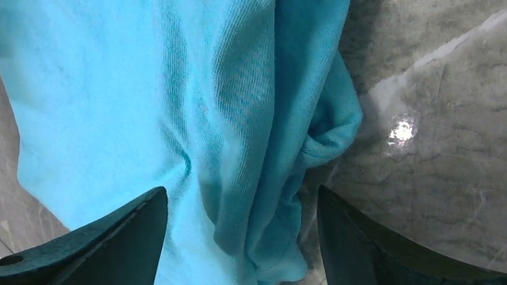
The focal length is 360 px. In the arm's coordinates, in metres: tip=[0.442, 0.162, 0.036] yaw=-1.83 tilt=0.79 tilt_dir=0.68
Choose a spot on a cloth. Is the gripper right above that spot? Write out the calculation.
Cloth: at (169, 60)
Where the gripper would land: (241, 195)
Offset right in the image ~ -0.020 m
Offset up in the image ~ 0.055 m
Image right, in the arm's axes = (cos(yaw), sin(yaw)) = (cos(-1.83), sin(-1.83)) = (-0.256, -0.967)
Image up, in the arm's axes = (-sin(yaw), cos(yaw)) = (0.967, -0.256)
Move = offset right * image right + offset up * image up = -0.020 * (-0.256, -0.967) + 0.055 * (0.967, -0.256) = (0.058, 0.005) m
New position = tip + move = (0.442, 0.162) + (0.058, 0.005) = (0.500, 0.167) m
Distance to move = sqrt(0.058**2 + 0.005**2) = 0.058 m
Lined up (within 0.02 m)? 0.058 >= 0.02, so no
